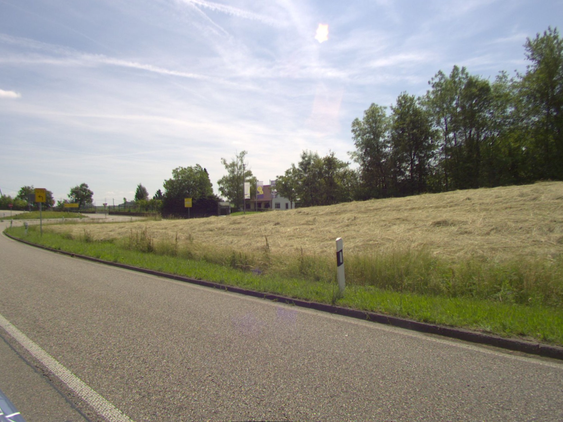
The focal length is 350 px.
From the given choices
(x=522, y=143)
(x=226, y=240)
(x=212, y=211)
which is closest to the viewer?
(x=226, y=240)

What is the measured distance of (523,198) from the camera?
1261cm

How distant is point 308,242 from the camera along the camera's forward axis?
12461 millimetres

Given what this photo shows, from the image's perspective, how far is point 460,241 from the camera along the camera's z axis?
9.77 m

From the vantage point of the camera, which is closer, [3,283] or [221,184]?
[3,283]

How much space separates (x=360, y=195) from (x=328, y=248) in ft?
75.7

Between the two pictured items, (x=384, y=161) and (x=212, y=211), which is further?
(x=212, y=211)

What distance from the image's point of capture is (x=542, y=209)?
443 inches

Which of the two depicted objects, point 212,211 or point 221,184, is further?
point 221,184

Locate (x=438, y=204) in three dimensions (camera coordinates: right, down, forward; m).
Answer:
(6.36, -0.26, 14.61)

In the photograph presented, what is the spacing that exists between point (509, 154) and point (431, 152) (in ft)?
17.9

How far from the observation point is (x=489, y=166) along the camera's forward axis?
27386mm

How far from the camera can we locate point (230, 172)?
251 feet

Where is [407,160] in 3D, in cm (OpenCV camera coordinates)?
(1178, -457, 3360)

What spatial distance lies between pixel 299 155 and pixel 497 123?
19327mm

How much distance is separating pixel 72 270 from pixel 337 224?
31.5 ft

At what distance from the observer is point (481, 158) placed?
28.2m

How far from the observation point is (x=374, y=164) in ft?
108

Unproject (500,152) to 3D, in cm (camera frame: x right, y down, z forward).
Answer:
(1658, -431, 2763)

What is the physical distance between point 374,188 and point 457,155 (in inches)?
280

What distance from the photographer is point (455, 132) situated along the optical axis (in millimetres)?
29511

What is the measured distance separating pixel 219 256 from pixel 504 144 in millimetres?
23721

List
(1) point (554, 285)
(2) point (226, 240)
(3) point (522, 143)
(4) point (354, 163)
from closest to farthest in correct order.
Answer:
(1) point (554, 285), (2) point (226, 240), (3) point (522, 143), (4) point (354, 163)
